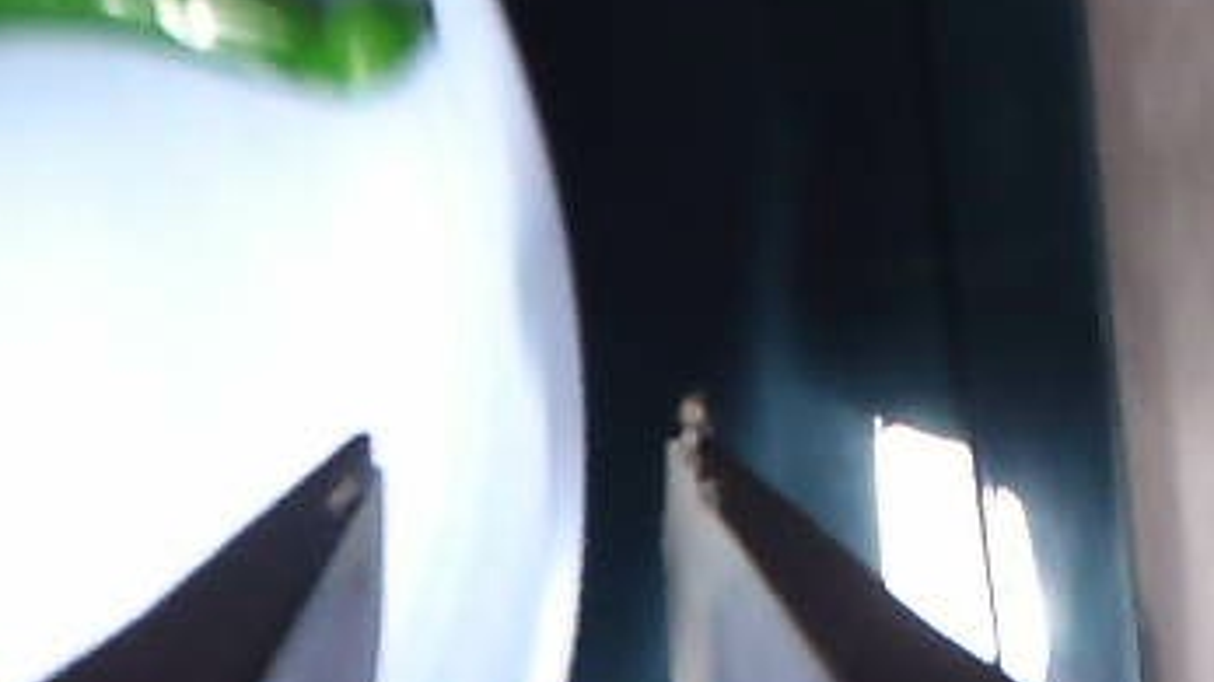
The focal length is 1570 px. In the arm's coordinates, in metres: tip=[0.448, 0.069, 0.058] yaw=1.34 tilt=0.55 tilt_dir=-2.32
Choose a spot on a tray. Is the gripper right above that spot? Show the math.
Tray: pixel (921, 40)
Where the gripper would land: (610, 502)
Error right in the image ≈ 0.019 m
Error up in the image ≈ 0.040 m
Image right, in the arm's axes = (cos(yaw), sin(yaw)) = (cos(1.34), sin(1.34)) = (0.229, 0.973)
Image up, in the arm's axes = (-sin(yaw), cos(yaw)) = (-0.973, 0.229)
Move = error right × image right + error up × image up = 0.019 × (0.229, 0.973) + 0.040 × (-0.973, 0.229) = (-0.035, 0.028) m
Goal = tip + move = (0.448, 0.069) + (-0.035, 0.028) = (0.413, 0.097) m
Distance to move = √((-0.035)² + 0.028²) = 0.045 m
Lined up (within 0.02 m)? 0.045 ≥ 0.02, so no
